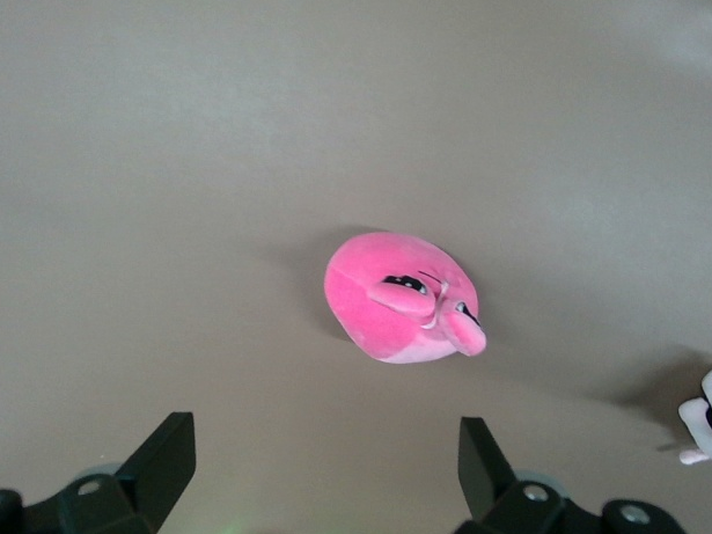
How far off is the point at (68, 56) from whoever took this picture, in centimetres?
about 56.4cm
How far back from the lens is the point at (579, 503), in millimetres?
about 663mm
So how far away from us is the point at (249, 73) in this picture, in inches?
about 22.2in
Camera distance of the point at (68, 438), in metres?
about 0.657m
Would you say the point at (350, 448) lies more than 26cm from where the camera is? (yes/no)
yes
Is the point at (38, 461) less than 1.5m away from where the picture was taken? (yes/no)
yes
